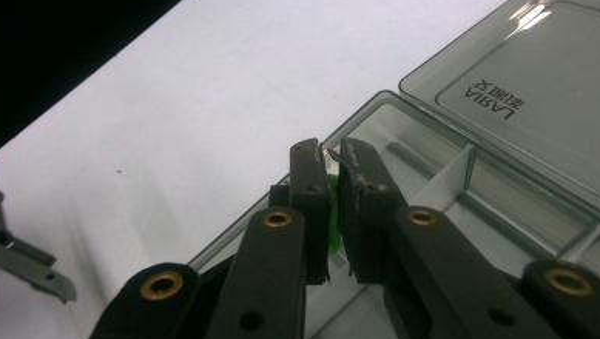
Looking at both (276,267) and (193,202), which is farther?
(193,202)

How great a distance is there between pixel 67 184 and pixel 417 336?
297 mm

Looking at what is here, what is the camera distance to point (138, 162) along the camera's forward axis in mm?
256

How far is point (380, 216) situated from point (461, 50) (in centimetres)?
16.6

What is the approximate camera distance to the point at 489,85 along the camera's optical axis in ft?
0.612

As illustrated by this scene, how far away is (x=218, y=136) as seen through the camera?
24.0cm

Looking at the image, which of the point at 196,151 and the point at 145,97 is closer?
the point at 196,151

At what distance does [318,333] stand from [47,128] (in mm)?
324

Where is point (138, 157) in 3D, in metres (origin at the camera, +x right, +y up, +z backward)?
(-0.124, 0.009, -0.258)

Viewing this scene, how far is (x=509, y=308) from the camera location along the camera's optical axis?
50 millimetres

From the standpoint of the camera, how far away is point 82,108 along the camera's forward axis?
12.49 inches

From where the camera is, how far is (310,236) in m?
0.082

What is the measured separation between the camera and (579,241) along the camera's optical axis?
13.5cm

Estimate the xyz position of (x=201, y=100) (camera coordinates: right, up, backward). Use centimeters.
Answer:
(-7.7, 5.4, -26.5)

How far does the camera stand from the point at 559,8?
194mm

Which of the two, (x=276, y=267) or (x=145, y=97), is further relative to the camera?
(x=145, y=97)

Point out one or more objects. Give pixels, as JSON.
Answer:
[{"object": "open clear organizer box", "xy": [472, 182]}]

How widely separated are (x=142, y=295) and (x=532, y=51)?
223 mm
